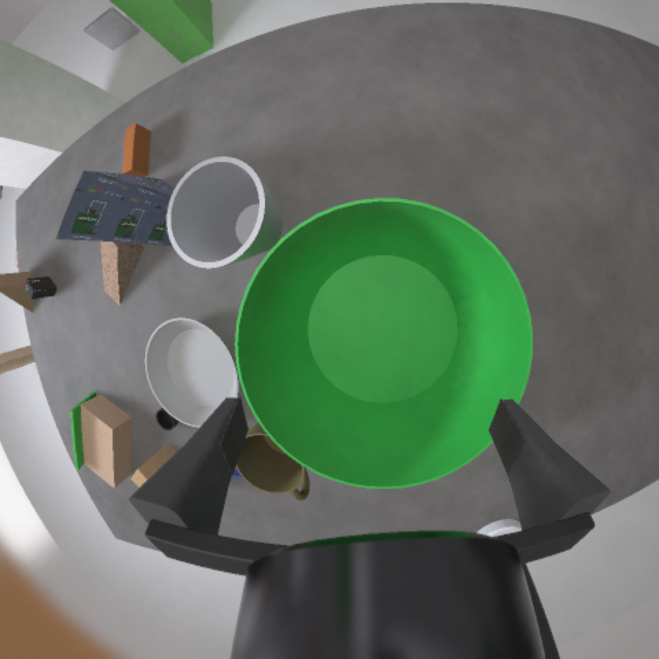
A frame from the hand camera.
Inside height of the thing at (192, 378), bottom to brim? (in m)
0.03
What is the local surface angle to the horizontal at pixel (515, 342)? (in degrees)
86
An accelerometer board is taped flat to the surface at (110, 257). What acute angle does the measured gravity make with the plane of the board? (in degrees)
61
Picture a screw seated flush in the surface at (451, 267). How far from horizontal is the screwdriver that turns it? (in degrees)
26
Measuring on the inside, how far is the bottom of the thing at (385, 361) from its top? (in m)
0.11
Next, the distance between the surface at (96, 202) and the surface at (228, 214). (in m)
0.14
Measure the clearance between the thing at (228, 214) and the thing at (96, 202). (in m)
0.05
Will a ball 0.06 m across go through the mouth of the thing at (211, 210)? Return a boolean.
True
